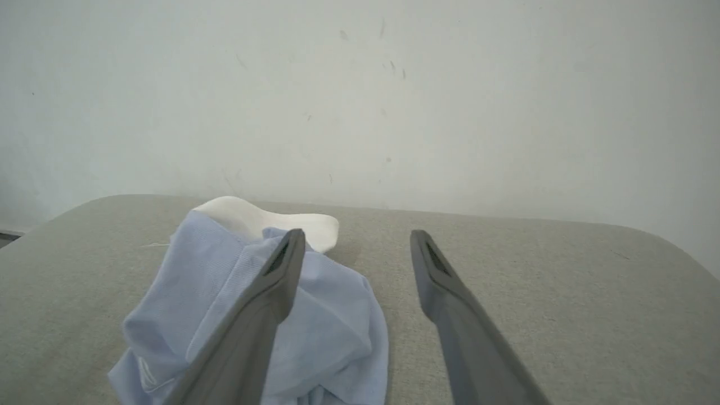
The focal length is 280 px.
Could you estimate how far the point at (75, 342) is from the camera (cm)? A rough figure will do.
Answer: Approx. 25 cm
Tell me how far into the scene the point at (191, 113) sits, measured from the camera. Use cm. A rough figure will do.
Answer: Approx. 59 cm
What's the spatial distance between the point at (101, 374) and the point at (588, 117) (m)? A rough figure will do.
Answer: Approx. 0.69 m
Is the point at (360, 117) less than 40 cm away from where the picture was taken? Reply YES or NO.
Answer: NO
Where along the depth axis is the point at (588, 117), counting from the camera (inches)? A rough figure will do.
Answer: Approx. 17 in
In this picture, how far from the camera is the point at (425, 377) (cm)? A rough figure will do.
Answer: Approx. 22 cm
